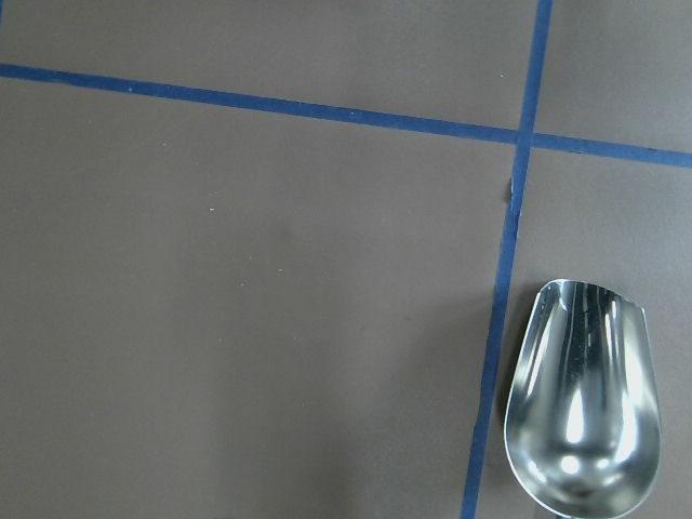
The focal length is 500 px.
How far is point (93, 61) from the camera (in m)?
0.369
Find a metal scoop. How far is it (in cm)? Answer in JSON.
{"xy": [582, 421], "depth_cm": 33.6}
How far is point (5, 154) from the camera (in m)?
0.372
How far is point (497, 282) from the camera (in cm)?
35.2
